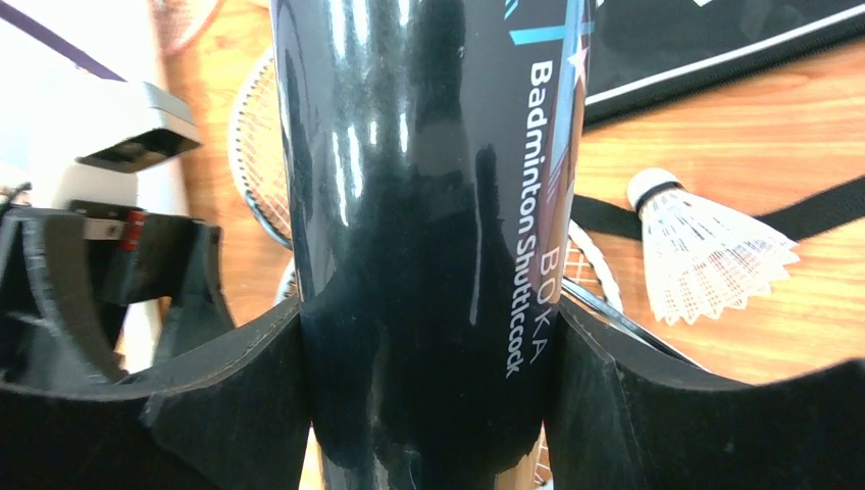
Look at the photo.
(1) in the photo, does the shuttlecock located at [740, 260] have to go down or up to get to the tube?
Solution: up
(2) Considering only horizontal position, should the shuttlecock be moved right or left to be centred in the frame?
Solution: left
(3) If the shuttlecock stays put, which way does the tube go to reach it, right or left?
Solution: right
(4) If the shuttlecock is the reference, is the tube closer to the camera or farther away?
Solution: closer
